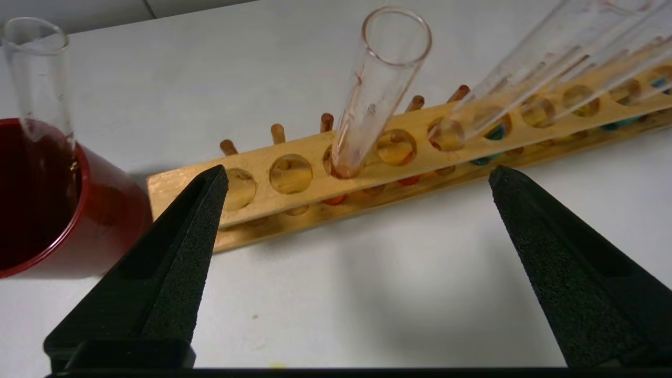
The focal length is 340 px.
lens-to-point at (442, 253) distance	25.4cm
the point at (412, 158) depth estimate	18.1cm
the point at (17, 331) depth from viewpoint	22.5cm
